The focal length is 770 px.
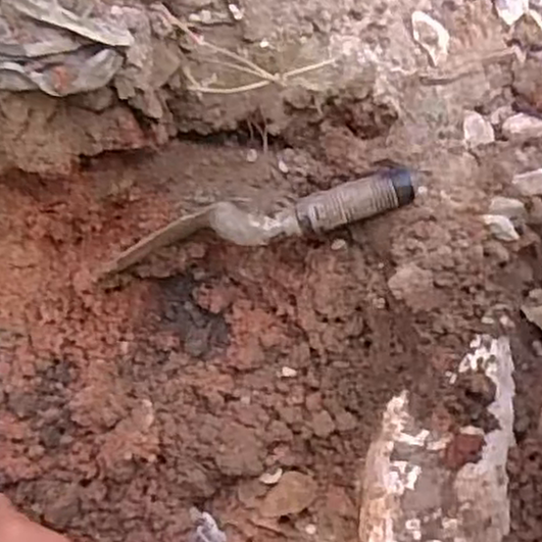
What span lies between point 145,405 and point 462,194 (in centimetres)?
29.5

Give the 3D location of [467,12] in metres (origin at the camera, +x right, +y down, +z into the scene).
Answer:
(0.152, -0.201, 0.606)

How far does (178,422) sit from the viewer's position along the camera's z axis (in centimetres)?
59.1

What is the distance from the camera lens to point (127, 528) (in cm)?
57.2

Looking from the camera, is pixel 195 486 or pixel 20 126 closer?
pixel 20 126

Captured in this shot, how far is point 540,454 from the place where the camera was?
594 mm

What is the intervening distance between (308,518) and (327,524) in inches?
0.60

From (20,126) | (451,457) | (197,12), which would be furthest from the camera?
(451,457)

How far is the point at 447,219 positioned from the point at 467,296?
0.06 metres

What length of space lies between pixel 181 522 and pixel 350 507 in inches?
5.47

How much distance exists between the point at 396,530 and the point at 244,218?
0.25 m

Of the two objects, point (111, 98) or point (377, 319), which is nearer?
point (111, 98)

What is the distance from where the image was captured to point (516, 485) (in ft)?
1.91

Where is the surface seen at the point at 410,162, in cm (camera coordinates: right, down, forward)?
(10.6, -8.3, 59.4)

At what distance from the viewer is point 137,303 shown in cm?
63.8

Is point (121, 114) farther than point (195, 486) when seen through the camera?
No

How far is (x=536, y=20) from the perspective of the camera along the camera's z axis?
62.8 cm

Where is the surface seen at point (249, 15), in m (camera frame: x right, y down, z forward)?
(-0.015, -0.178, 0.530)

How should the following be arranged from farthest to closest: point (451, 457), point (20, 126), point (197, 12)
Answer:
point (451, 457) → point (197, 12) → point (20, 126)

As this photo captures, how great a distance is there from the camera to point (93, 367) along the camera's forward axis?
0.60 meters

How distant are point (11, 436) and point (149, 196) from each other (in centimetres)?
21.9

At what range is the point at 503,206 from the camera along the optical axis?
1.984 feet

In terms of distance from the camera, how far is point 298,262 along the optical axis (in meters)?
0.64
